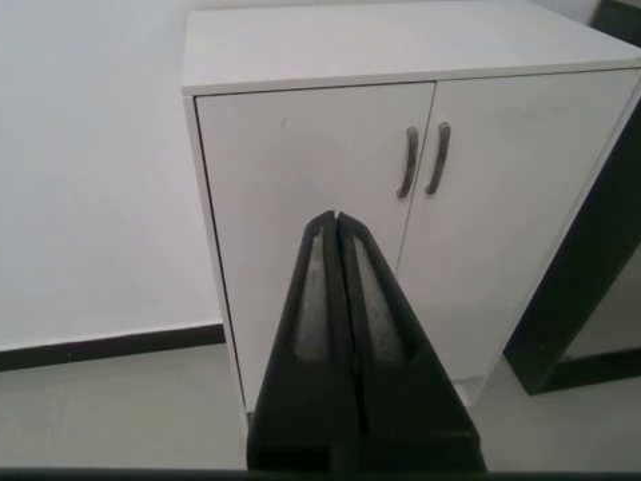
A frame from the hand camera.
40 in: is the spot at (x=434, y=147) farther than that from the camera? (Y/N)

N

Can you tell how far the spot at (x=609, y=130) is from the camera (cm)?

About 56.2 cm

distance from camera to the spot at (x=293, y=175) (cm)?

About 49.5 cm

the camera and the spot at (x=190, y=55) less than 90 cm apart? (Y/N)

Y

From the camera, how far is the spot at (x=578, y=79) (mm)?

About 502 mm

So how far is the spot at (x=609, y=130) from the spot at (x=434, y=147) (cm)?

About 23.5 cm

